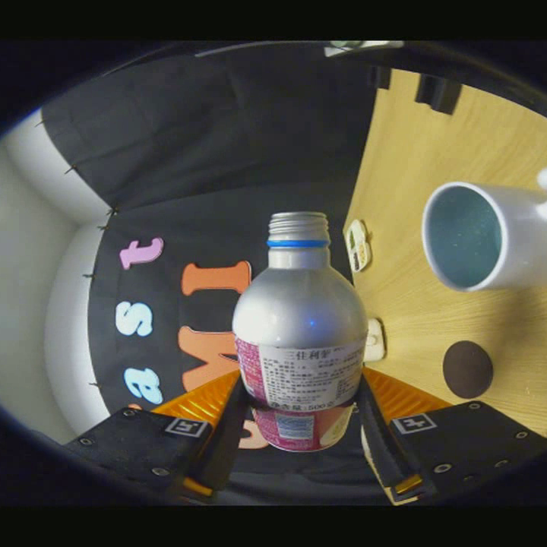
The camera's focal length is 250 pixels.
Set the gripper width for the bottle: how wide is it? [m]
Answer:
About 0.058 m.
